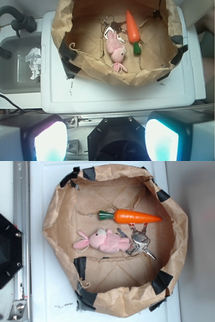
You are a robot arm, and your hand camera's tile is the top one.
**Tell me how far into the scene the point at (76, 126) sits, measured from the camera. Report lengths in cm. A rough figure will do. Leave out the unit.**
27

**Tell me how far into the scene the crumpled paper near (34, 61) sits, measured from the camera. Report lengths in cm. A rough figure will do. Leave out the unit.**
32

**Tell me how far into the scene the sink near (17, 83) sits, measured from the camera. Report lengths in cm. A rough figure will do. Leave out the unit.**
34

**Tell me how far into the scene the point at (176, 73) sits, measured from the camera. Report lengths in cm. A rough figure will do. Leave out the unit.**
28

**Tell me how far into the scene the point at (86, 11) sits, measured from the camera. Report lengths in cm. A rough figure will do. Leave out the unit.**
29

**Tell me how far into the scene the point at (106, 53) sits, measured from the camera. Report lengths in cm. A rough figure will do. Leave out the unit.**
29

